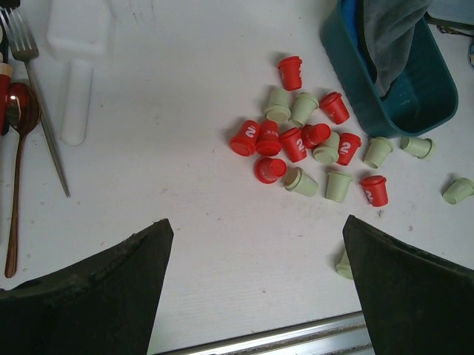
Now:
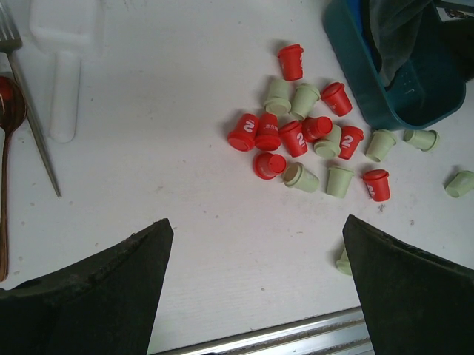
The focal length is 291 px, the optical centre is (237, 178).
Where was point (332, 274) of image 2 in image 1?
[333, 278]
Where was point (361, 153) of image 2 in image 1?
[359, 160]
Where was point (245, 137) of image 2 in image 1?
[247, 142]
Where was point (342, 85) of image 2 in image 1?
[339, 94]
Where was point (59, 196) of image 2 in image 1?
[68, 196]
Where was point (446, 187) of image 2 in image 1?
[443, 194]
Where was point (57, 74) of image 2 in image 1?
[70, 81]
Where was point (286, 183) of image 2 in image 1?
[287, 187]
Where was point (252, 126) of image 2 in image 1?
[253, 131]
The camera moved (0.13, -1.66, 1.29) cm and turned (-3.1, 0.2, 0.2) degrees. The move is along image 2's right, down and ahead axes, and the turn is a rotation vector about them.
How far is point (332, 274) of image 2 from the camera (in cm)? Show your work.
In image 1: (333, 278)
Lens distortion: small
With the camera's turn undone = (333, 278) rotated by (3.1, -0.2, -0.2) degrees = (331, 260)
Parallax in y = 260 - 274 = -14 px
Pixels from centre = 260 - 178 = 82 px
Depth = (focal length × move down - pixels from centre × move ahead) / parallax = (291 × (-1.66) - 82 × 1.29) / (-14) = (-483.06 - 105.78) / (-14) = -588.84 / (-14) = 42.1 cm
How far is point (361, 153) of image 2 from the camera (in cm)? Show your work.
In image 1: (359, 160)
Lens distortion: small
With the camera's turn undone = (359, 160) rotated by (3.1, -0.2, -0.2) degrees = (358, 144)
Parallax in y = 144 - 153 = -9 px, too small to triangulate
Depth by eye ≈ 45.2 cm
